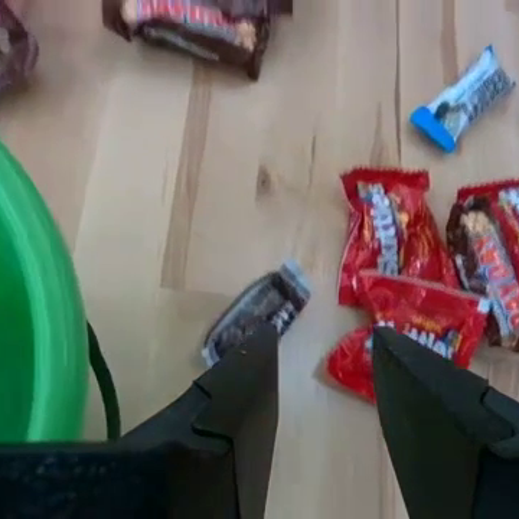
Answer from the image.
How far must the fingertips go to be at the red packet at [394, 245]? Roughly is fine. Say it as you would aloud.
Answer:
Fifteen centimetres.
